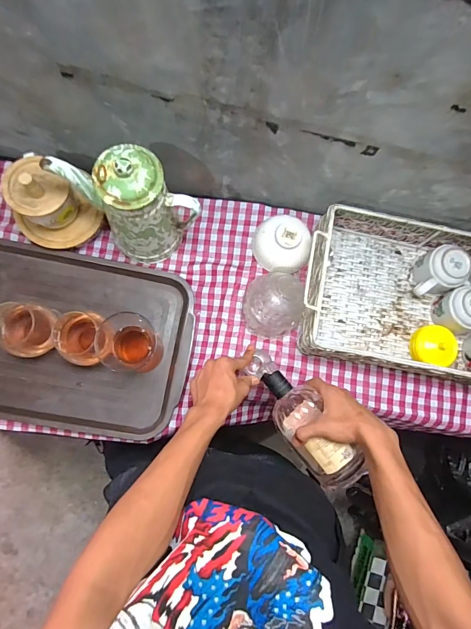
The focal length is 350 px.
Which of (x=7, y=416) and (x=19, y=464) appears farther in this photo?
(x=19, y=464)

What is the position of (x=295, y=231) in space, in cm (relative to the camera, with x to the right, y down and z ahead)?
(10.4, -14.4, 61.1)

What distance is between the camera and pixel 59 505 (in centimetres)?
119.9

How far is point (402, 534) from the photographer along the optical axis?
1.270 ft

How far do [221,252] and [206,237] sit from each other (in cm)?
4.1

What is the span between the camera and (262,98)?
1.484 ft

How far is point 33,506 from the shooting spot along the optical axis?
1.140 meters

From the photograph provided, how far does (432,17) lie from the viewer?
0.328 meters

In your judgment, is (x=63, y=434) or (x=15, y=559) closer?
(x=63, y=434)

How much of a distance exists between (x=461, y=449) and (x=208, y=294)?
0.678 meters

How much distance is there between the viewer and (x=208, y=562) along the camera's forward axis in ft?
1.052

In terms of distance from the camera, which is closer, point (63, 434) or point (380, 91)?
point (380, 91)

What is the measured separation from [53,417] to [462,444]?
86.2cm

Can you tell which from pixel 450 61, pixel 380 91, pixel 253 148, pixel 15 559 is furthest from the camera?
pixel 15 559

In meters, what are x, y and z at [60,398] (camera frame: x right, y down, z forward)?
(-0.304, 0.147, 0.599)

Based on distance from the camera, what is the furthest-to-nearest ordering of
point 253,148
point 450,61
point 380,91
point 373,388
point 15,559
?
1. point 15,559
2. point 373,388
3. point 253,148
4. point 380,91
5. point 450,61

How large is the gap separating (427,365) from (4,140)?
32.96 inches

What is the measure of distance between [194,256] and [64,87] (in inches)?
12.33

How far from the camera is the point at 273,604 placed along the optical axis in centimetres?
30.0

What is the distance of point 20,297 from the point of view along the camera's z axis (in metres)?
0.633

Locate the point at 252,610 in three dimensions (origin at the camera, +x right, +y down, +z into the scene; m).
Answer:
(0.015, 0.256, 0.290)

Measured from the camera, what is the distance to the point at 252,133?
1.670 feet

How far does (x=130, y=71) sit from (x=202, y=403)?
0.435m
